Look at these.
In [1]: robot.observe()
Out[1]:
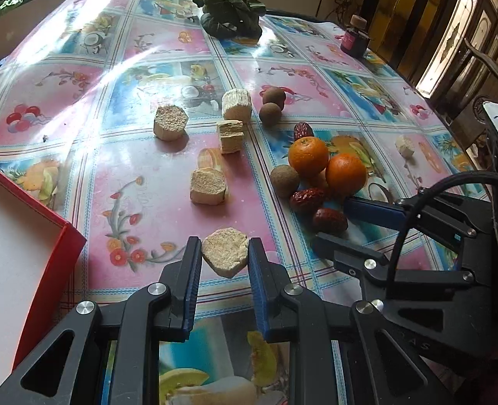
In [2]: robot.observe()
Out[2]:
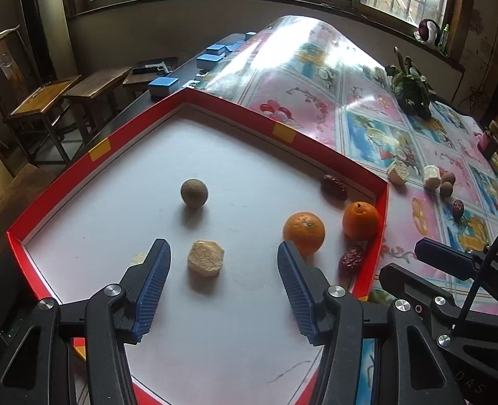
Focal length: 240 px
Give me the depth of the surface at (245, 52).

It's about 0.354m away.

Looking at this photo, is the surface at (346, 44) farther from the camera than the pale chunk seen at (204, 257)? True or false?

True

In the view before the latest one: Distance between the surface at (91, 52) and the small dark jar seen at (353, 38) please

Somewhere around 0.481m.

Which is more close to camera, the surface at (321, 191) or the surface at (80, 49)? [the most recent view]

The surface at (321, 191), by the look of it.

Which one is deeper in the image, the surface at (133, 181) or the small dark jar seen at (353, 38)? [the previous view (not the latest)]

The small dark jar seen at (353, 38) is deeper.

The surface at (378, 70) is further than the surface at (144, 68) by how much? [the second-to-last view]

It's 0.150m farther away.

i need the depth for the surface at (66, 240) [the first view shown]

It's roughly 0.100m from the lens.

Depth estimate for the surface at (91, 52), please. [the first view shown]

Around 0.220m.

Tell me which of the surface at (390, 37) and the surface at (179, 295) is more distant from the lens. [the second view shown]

Farther: the surface at (390, 37)

